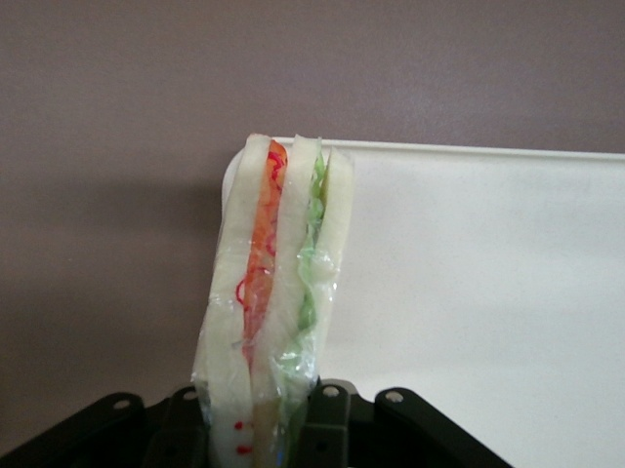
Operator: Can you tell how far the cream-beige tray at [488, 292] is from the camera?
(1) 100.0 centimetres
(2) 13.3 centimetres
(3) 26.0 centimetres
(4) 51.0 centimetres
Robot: 3
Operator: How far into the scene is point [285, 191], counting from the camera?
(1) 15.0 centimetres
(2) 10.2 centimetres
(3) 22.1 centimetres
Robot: 1
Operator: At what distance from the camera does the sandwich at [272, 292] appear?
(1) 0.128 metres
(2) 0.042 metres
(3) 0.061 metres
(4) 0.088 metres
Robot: 1
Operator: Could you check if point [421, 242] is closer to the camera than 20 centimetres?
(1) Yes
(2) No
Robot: 2
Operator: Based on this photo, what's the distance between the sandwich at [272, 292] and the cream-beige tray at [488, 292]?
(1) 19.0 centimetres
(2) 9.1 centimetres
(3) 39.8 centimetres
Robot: 1
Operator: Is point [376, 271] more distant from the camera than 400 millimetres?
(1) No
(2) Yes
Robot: 1
